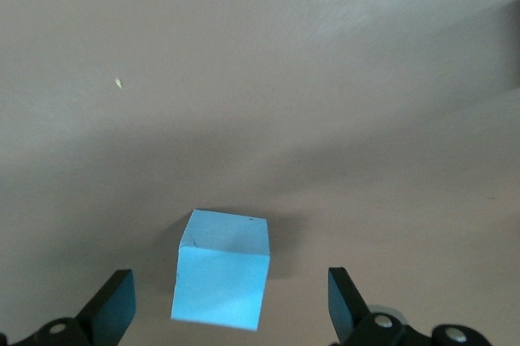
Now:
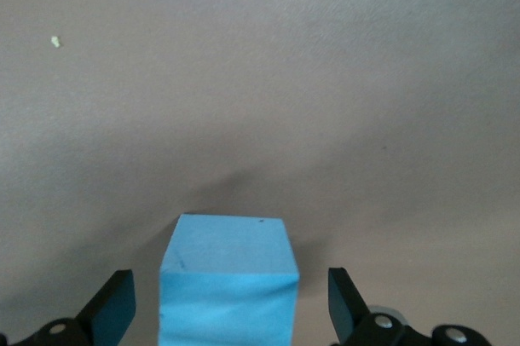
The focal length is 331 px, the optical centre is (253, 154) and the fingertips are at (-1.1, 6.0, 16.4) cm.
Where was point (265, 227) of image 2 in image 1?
[253, 224]
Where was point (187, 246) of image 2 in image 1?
[198, 231]
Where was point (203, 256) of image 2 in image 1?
[208, 238]
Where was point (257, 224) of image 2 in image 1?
[247, 221]
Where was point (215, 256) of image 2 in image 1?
[216, 239]
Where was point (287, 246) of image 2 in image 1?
[266, 238]
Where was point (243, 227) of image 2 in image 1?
[237, 223]
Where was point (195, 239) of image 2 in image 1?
[203, 227]
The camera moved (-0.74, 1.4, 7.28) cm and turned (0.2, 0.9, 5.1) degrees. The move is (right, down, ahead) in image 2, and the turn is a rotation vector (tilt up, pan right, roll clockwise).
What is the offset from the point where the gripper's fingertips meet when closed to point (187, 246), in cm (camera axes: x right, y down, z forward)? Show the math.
Match in image 1: (198, 231)
Lens distortion: small, but the parallax is too slight for a reliable depth
Depth: about 15.4 cm
Right of the camera = (x - centre x) * depth / focal length = (187 - 253) * 15.4 / 331 = -3.1 cm
Down from the camera = (y - centre y) * depth / focal length = (246 - 154) * 15.4 / 331 = 4.3 cm
From the fingertips = (right, down, depth) - fingertips = (-3.1, 4.3, 15.4) - (-1.1, 6.0, 16.4) = (-2.0, -1.7, -1.0) cm
Between the fingers? no
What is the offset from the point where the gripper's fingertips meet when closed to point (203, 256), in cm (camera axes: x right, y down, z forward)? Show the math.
Match in image 1: (208, 238)
Lens distortion: small, but the parallax is too slight for a reliable depth
Depth: about 14.7 cm
Right of the camera = (x - centre x) * depth / focal length = (203 - 253) * 14.7 / 331 = -2.2 cm
Down from the camera = (y - centre y) * depth / focal length = (256 - 154) * 14.7 / 331 = 4.5 cm
From the fingertips = (right, down, depth) - fingertips = (-2.2, 4.5, 14.7) - (-1.1, 6.0, 16.4) = (-1.1, -1.5, -1.7) cm
Between the fingers? maybe
